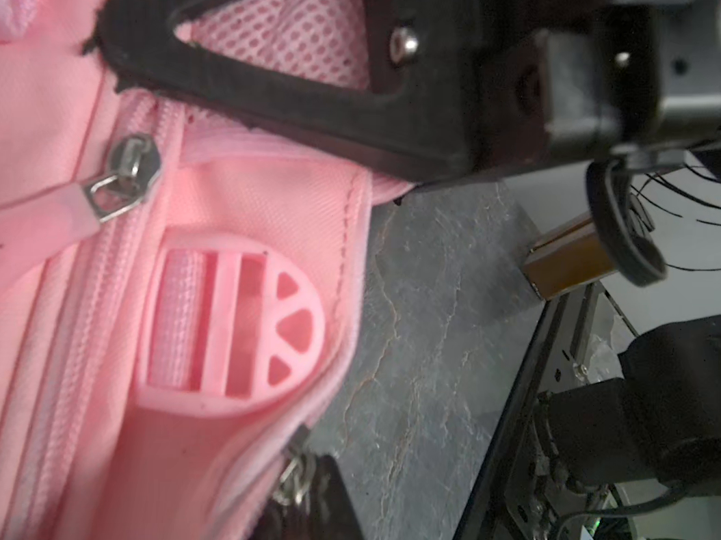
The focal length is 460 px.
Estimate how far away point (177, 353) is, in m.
0.102
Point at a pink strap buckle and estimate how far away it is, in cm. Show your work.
Position in the image: (232, 338)
Opposite edges: (143, 314), (322, 342)
Apparent size = √((322 - 143)² + (342 - 314)²) = 181 px
Real size ≈ 4.1 cm
Distance from the camera = focal length · real size / apparent size = 460 · 4.1 / 181 = 10.4 cm
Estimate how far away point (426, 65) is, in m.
0.097
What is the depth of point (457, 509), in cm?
27.9
